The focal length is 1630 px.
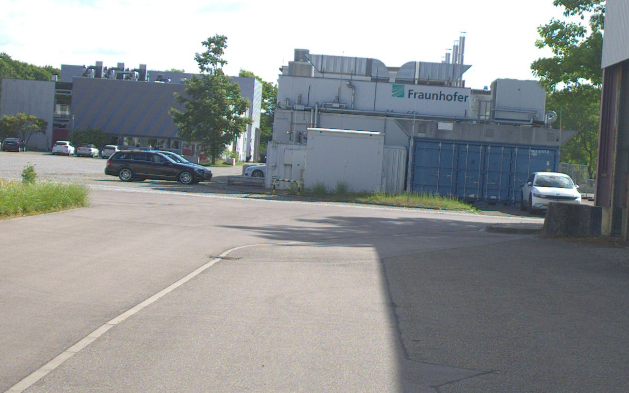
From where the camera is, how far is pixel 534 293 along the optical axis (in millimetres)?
20084

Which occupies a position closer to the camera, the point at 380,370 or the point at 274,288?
the point at 380,370

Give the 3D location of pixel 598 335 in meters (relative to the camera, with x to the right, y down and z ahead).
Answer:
(2.64, 1.29, 15.05)

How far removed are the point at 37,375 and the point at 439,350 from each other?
11.9 feet

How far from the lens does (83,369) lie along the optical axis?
457 inches

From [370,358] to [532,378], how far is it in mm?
1376

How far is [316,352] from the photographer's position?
12891mm

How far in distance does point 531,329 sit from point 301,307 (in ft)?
8.59

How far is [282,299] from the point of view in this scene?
17860mm

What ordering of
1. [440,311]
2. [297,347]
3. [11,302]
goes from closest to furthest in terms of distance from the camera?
[297,347], [11,302], [440,311]

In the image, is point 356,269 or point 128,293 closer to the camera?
point 128,293

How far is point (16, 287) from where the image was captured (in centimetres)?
1695

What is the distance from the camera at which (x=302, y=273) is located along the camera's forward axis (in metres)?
22.0

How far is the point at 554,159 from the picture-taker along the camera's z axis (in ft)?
216

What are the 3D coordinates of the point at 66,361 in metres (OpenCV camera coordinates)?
(-1.82, 1.21, 11.98)

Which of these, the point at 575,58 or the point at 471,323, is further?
the point at 575,58

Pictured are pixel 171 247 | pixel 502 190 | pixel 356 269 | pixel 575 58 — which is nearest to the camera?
pixel 356 269

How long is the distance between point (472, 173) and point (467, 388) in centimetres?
5498

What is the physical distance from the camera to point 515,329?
15466 mm

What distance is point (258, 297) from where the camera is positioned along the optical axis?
18.0m

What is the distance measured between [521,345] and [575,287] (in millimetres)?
7323

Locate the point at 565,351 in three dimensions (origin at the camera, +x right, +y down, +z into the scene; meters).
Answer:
(2.11, 1.30, 13.63)

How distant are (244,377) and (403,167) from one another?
57225 mm
